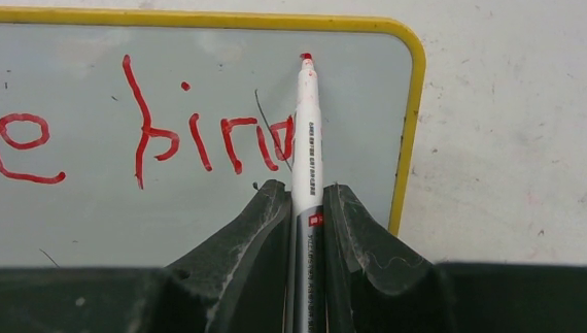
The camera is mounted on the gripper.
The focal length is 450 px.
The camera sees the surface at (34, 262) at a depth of 24.9cm.
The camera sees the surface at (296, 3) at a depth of 46.5cm.
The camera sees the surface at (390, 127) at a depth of 19.4cm.
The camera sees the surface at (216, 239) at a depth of 9.4cm.
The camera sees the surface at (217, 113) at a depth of 19.6cm.
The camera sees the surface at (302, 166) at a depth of 13.9cm.
